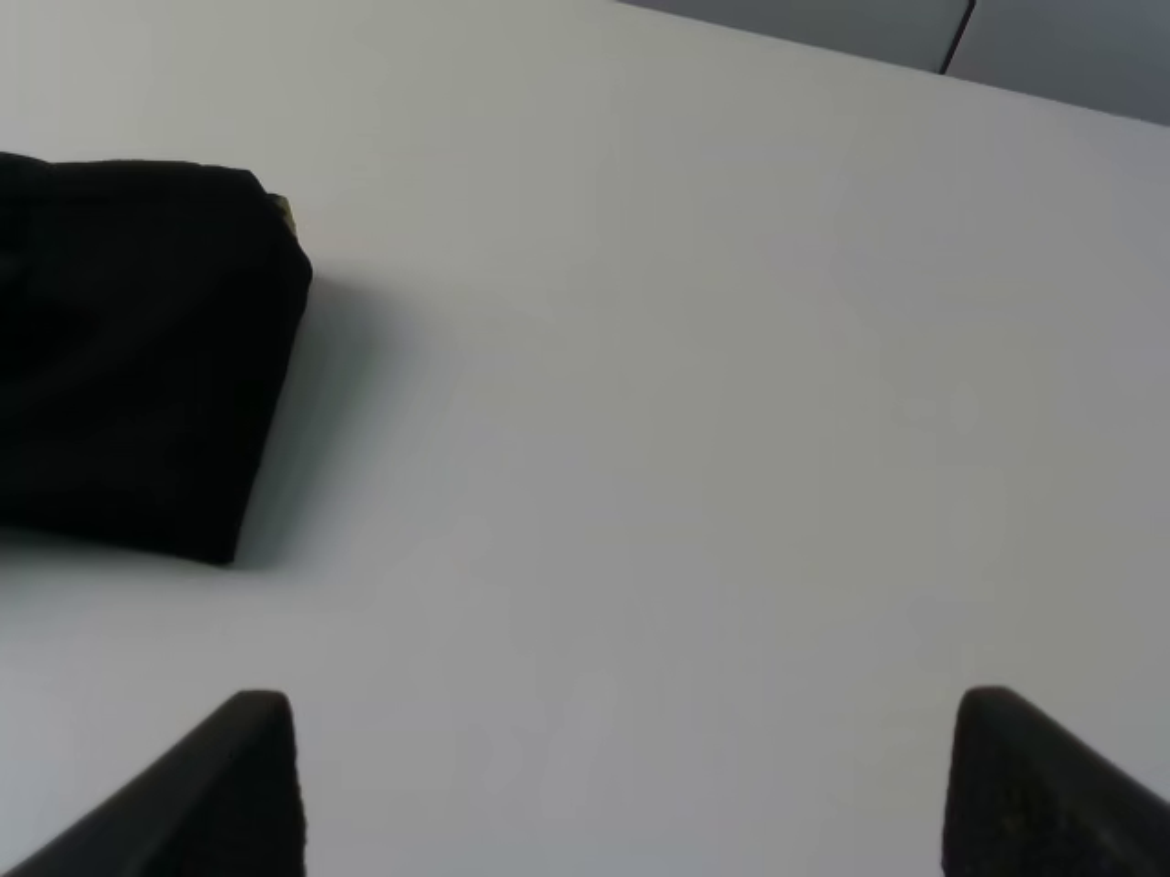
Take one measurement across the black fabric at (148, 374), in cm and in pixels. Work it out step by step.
Real size ≈ 13.6 cm
Edges: (141, 547), (158, 164)
Apparent size = √((158 - 141)² + (547 - 164)²) = 383 px
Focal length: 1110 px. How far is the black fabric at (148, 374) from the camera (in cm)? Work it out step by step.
Distance = focal length × real size / apparent size = 1110 × 13.6 / 383 = 39.4 cm
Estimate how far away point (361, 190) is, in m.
0.513
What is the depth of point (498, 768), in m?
0.368
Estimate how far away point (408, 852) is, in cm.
34.8
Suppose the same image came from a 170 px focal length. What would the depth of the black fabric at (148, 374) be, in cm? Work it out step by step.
Distance = focal length × real size / apparent size = 170 × 13.6 / 383 = 6.0 cm
